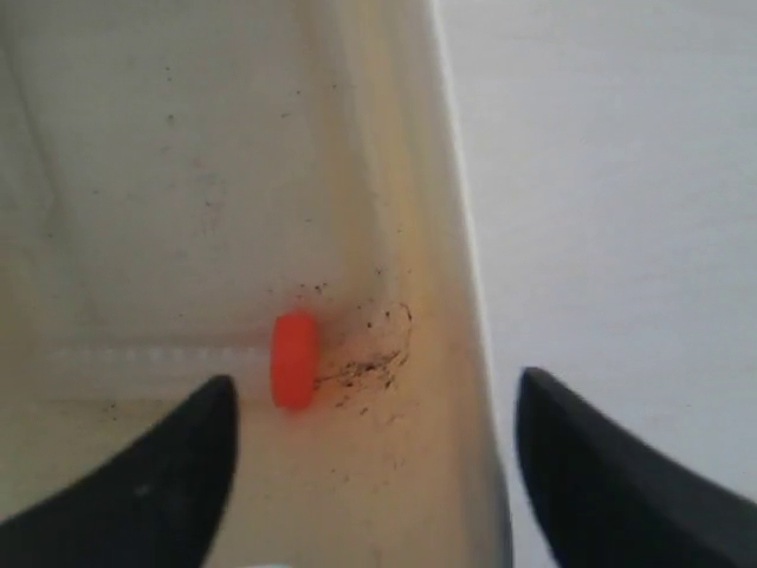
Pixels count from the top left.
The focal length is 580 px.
Measured against the claw, the orange-red cap lies left.
The forward offset of the orange-red cap from the gripper's fingertips along the approach axis is 0.09 m.
